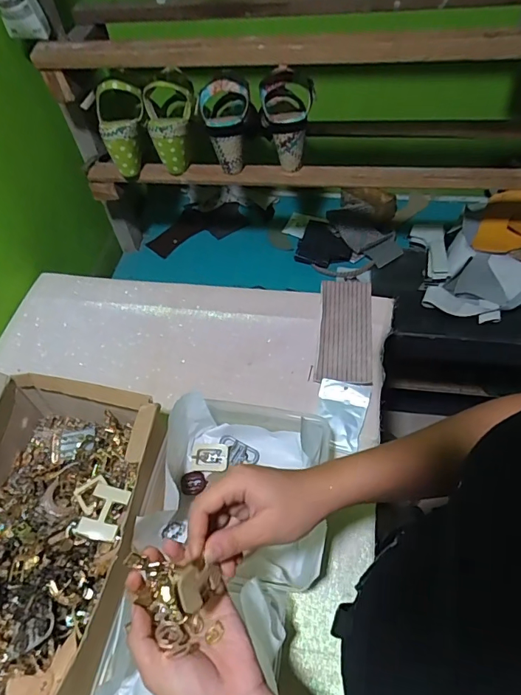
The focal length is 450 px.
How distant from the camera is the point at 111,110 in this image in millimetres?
752

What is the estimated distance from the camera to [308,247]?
0.97m

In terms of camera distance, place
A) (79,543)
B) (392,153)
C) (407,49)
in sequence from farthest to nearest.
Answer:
(392,153)
(407,49)
(79,543)

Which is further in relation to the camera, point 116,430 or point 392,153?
point 392,153

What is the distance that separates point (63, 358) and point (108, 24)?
590 millimetres

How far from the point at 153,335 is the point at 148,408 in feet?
0.71

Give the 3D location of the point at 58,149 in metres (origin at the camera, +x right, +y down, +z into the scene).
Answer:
(-0.379, -0.372, 0.849)

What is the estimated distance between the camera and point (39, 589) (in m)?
0.48

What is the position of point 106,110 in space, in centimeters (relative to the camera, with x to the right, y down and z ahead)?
(-25.6, -39.4, 75.2)

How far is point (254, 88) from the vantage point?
0.83m

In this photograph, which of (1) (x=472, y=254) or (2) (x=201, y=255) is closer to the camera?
(1) (x=472, y=254)

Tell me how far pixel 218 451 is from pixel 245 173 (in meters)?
0.48

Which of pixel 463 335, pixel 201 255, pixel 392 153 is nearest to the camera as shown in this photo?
pixel 463 335

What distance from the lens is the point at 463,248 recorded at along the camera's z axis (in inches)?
34.77

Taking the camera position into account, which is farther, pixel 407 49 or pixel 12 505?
pixel 407 49

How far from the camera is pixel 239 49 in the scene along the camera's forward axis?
0.63 m

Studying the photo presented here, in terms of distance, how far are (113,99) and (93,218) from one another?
0.29 meters

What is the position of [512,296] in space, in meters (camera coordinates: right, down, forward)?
(0.472, -0.096, 0.847)

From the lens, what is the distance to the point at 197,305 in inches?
29.18

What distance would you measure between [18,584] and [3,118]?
693 mm

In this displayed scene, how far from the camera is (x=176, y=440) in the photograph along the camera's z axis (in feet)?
1.94

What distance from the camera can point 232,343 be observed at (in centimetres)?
70.6

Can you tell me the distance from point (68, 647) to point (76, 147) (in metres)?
0.81
